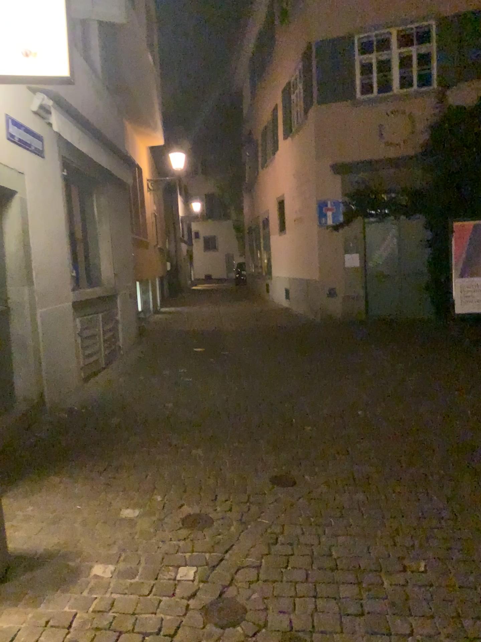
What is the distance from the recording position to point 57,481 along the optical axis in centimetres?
355

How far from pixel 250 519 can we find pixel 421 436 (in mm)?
2008

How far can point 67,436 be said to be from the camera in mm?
4422

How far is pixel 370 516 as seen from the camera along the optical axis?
10.2 feet

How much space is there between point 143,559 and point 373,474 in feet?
5.81

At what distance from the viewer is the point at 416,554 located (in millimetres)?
2711

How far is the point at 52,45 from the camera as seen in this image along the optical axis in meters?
3.56

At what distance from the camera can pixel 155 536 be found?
288cm

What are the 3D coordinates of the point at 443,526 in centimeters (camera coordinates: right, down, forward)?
(115, 119, 299)

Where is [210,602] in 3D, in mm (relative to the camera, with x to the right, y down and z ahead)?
(-128, 1271, 2352)

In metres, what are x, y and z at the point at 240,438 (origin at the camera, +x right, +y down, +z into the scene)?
(0.01, 1.04, 4.43)

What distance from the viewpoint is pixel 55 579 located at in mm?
2498

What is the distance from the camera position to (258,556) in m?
2.70

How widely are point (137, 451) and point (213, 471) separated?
2.27 ft

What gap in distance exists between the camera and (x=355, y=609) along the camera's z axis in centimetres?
230
